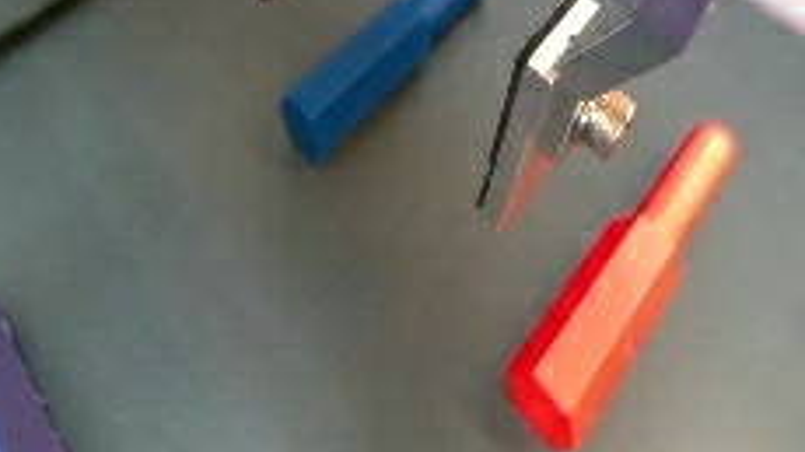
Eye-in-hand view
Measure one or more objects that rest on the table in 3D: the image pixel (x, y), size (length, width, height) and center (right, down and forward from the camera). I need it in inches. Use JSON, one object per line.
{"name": "red plastic peg", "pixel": [568, 369], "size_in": [4.0, 0.9, 0.8], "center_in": [2.8, 0.2, 6.9]}

